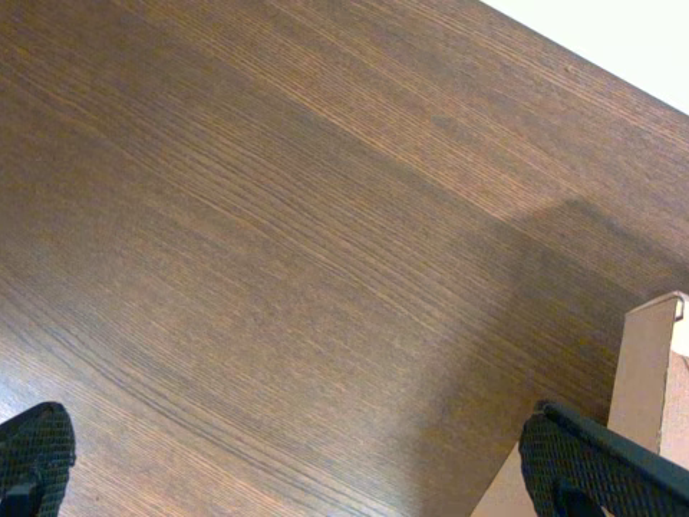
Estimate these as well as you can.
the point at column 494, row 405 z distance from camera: 37.7 cm.
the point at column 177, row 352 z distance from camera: 35.7 cm.
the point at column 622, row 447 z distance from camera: 7.5 cm.
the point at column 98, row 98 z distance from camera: 36.1 cm.
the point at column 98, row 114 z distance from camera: 36.1 cm.
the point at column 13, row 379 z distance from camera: 34.5 cm.
